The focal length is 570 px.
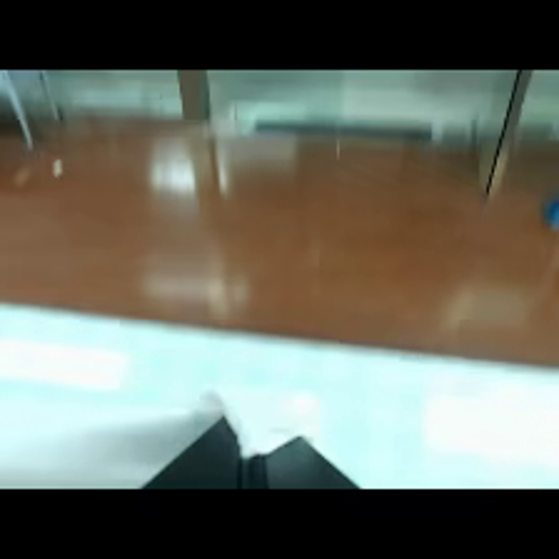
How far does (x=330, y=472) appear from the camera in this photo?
0.461 feet

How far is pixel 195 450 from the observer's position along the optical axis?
0.500 feet

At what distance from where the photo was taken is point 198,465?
0.143m

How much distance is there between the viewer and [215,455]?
0.492 ft

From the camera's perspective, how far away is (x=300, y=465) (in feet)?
0.474
